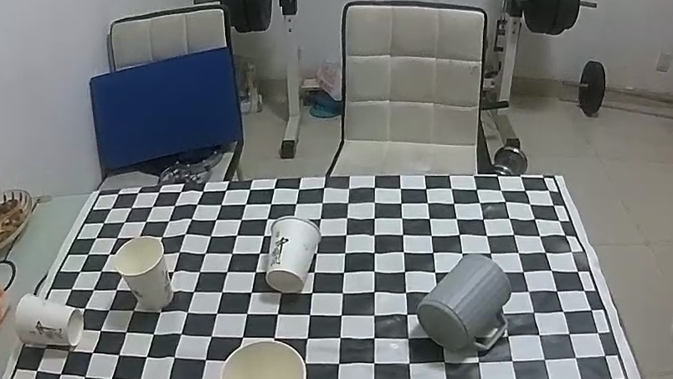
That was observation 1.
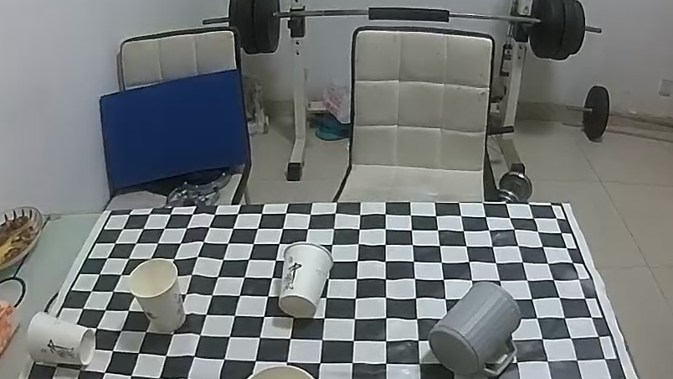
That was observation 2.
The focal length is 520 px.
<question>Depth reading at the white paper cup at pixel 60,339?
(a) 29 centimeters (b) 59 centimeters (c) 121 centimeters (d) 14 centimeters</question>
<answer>b</answer>
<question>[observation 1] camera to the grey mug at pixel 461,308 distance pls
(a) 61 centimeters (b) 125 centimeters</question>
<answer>a</answer>
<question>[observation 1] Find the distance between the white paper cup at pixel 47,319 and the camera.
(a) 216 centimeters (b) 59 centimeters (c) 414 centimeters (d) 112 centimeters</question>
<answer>b</answer>
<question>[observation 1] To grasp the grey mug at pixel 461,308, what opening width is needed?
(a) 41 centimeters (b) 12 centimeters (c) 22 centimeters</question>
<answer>b</answer>
